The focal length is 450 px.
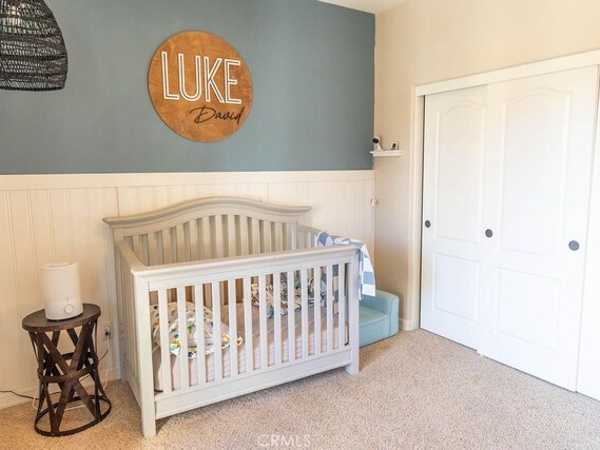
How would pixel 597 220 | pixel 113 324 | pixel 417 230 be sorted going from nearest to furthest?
pixel 597 220
pixel 113 324
pixel 417 230

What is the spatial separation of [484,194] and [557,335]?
0.98m

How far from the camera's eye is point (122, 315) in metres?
2.69

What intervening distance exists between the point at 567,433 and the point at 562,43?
205 cm

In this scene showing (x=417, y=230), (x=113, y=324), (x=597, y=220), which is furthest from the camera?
(x=417, y=230)

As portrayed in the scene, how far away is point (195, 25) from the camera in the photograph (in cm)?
285

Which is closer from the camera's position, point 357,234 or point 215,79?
point 215,79

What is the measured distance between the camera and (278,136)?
3.26 metres

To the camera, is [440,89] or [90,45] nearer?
[90,45]

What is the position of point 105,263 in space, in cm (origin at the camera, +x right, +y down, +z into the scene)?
(-117, 24, 273)

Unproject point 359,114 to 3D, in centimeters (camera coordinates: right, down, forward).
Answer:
(48, -90, 363)

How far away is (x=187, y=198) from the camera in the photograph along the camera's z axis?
2930mm

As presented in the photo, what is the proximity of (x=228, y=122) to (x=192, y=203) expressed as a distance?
0.62m

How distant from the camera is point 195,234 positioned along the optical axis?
9.60 ft

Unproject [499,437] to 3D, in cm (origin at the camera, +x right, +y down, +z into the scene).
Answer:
(96, 103, 212)

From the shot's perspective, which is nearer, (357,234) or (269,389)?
(269,389)

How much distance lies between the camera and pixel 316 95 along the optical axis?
11.2 feet

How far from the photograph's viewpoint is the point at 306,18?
10.8ft

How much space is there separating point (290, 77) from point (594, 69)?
1.90 metres

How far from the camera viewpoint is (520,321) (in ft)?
9.18

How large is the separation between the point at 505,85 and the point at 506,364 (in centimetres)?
179

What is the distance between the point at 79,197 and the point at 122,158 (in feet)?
1.10

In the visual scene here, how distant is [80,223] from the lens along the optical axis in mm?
2633
